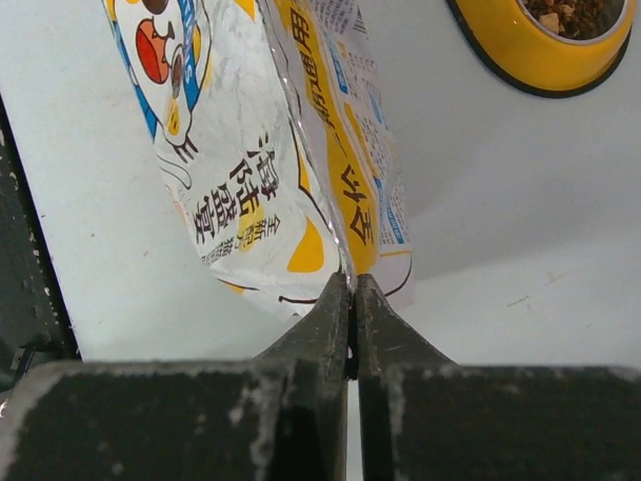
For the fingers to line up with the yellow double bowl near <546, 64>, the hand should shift 197 millimeters to the right.
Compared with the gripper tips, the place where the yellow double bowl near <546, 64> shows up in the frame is higher.
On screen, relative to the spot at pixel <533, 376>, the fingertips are higher.
